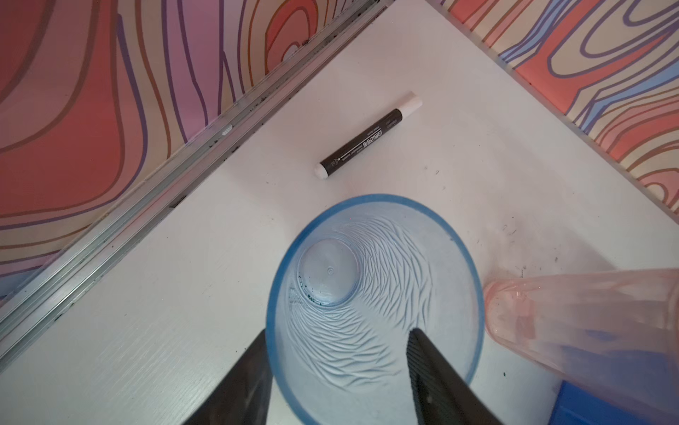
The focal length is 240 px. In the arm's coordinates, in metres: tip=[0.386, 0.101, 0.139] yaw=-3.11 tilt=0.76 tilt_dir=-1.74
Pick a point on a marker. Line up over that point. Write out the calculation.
Marker: at (340, 157)
Spot straight below the gripper: (312, 309)
Error right in the picture: about 0.023 m
Error up in the picture: about 0.133 m
Picture right, in the arm's axes = (cos(yaw), sin(yaw)) = (cos(-3.11), sin(-3.11)) = (-1.000, -0.032)
Picture up, in the arm's axes = (-sin(yaw), cos(yaw)) = (0.032, -1.000)
Move = error right * picture right + error up * picture up = 0.023 * (-1.000, -0.032) + 0.133 * (0.032, -1.000) = (-0.019, -0.134) m
Target = tip + move = (0.386, 0.101) + (-0.019, -0.134) = (0.367, -0.033) m
Distance to move = sqrt((-0.019)^2 + (-0.134)^2) = 0.135 m
Lined up before moving (within 0.02 m)? 0.135 >= 0.02, so no
